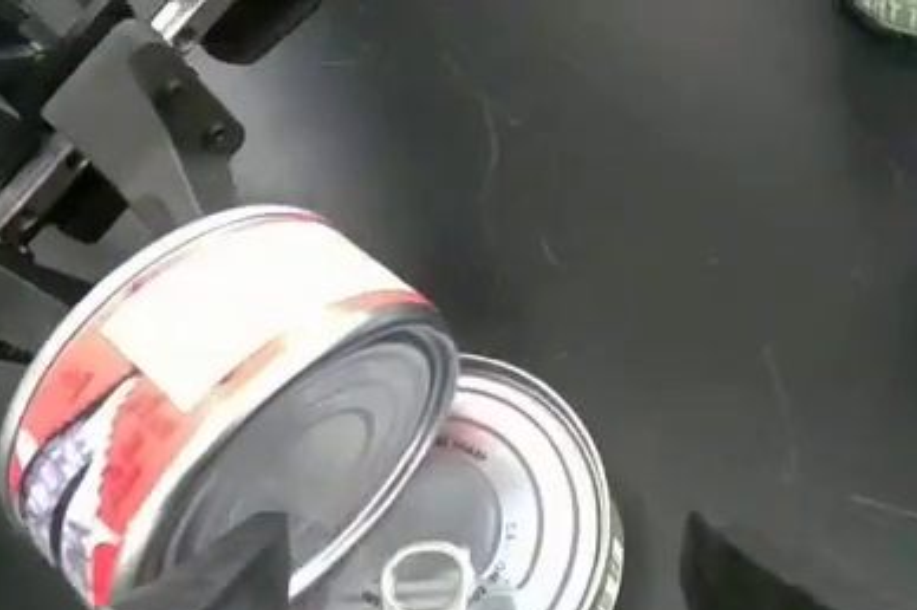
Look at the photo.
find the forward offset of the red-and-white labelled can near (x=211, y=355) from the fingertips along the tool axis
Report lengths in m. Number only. 0.010
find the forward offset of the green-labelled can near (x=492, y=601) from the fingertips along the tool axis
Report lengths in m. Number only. 0.042
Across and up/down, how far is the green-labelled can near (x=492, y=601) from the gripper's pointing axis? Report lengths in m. right: 0.002 and down: 0.037
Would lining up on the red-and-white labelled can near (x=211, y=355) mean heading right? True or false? false
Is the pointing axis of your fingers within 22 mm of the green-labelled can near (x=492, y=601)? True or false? false
